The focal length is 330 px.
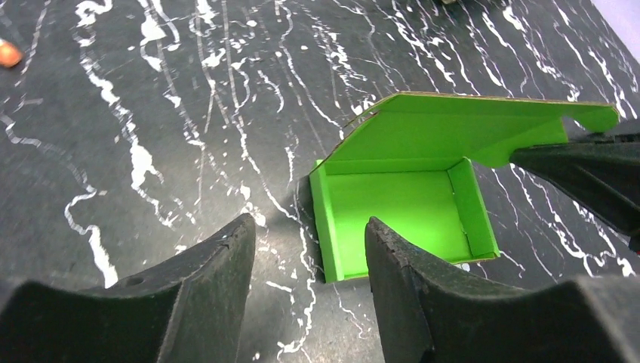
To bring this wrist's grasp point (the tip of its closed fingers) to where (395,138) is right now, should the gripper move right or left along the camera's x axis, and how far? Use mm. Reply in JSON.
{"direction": "right", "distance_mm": 49}

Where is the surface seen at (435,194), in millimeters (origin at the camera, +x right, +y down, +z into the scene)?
(100, 8, 268)

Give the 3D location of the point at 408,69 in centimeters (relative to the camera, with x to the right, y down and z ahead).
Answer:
(9.4, -11.4, 32.4)

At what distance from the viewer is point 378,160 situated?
0.23 meters

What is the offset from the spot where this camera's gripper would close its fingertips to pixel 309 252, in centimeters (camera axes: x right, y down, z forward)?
(-0.1, 2.8, 7.3)

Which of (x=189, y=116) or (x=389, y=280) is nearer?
(x=389, y=280)

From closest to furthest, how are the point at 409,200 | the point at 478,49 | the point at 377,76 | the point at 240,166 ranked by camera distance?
the point at 240,166 < the point at 409,200 < the point at 377,76 < the point at 478,49

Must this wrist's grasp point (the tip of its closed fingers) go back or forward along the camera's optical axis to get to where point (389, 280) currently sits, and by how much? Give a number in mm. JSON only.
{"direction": "back", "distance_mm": 47}

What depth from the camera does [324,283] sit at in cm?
21.9

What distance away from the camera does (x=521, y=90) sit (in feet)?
1.24

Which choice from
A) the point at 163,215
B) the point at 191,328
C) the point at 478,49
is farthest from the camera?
the point at 478,49

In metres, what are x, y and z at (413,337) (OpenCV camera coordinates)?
(0.024, 0.036, 0.077)

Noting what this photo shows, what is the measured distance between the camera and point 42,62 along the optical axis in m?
0.21

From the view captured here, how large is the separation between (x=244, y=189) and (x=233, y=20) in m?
0.15

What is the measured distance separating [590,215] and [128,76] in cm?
44.6

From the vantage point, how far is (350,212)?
0.783 ft

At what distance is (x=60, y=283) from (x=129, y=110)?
112 millimetres

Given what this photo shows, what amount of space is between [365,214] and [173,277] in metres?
0.18

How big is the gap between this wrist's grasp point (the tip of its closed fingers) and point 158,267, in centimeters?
7.3

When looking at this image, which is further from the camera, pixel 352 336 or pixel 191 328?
pixel 352 336

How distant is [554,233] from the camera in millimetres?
310

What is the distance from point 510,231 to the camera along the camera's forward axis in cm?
29.2

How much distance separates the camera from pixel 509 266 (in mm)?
277

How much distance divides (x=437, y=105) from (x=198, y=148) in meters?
0.15

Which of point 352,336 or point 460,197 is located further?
point 460,197

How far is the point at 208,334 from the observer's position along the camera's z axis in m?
0.08

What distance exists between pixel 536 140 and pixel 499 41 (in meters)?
0.26
